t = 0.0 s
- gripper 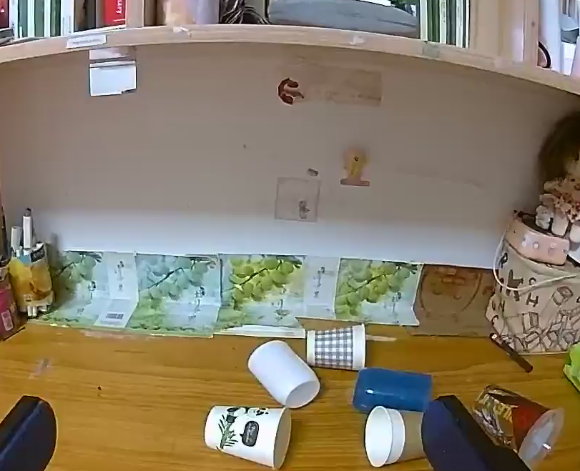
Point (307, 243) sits 75.8 centimetres from the camera.
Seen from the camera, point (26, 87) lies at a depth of 63.1 centimetres.
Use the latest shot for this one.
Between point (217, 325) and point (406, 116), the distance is 47.1 centimetres.
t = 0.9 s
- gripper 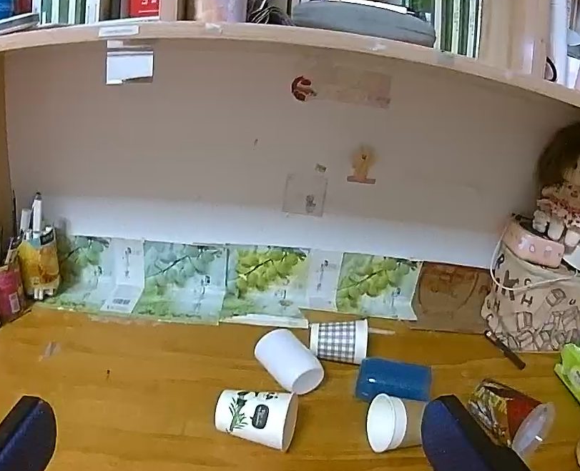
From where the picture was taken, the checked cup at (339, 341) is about 62.8 centimetres away.
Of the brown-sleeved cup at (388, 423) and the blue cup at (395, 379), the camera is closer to the brown-sleeved cup.
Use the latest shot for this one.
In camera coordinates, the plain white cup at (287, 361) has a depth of 56.8 centimetres.
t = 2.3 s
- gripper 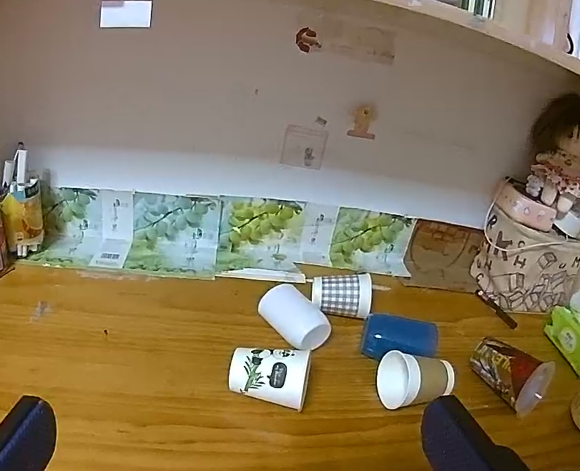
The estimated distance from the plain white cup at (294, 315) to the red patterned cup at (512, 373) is 31.0 centimetres.
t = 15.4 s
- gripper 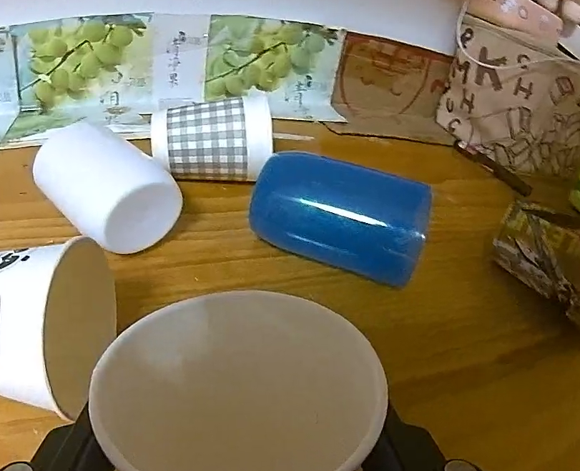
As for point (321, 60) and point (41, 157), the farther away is point (321, 60).
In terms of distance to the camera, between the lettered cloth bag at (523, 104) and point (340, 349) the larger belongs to the lettered cloth bag at (523, 104).
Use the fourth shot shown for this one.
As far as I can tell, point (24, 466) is 6.4 centimetres from the camera.
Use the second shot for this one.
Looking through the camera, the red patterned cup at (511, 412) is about 48.3 centimetres away.
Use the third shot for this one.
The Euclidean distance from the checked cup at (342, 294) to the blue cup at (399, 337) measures 11.1 centimetres.
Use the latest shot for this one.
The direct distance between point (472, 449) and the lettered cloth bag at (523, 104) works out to 39.9 centimetres.
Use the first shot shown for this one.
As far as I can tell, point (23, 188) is 69.5 centimetres from the camera.
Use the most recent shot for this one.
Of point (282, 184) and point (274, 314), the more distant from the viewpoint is point (282, 184).
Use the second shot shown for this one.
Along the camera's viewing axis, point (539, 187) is 75.4 centimetres out.
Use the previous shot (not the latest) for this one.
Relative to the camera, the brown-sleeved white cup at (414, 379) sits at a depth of 48.2 centimetres.
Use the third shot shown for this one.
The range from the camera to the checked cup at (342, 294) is 63.1 centimetres.
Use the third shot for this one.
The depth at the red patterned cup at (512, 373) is 51.5 centimetres.
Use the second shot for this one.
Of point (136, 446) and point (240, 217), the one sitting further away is point (240, 217).
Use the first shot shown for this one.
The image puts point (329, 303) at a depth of 79.8 centimetres.
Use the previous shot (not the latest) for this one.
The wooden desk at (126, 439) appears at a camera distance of 39.8 centimetres.
